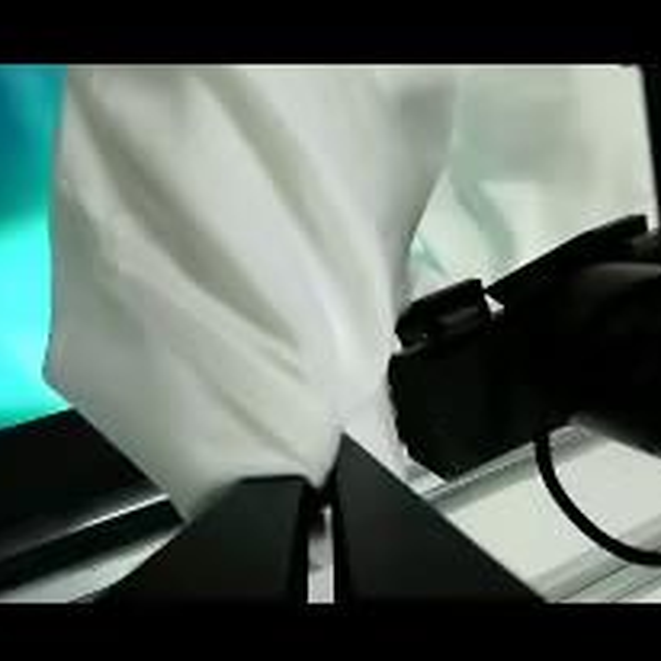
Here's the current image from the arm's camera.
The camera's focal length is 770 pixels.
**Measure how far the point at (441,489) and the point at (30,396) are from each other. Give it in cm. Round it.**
21

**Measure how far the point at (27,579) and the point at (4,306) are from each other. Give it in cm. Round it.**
11

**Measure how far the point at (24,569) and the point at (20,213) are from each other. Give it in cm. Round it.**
15

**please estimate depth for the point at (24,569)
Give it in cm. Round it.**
31

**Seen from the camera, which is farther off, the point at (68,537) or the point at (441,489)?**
point at (441,489)

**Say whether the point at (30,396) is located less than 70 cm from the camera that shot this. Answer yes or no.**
Yes.

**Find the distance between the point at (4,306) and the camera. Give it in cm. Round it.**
30

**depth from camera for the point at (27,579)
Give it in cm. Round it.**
31

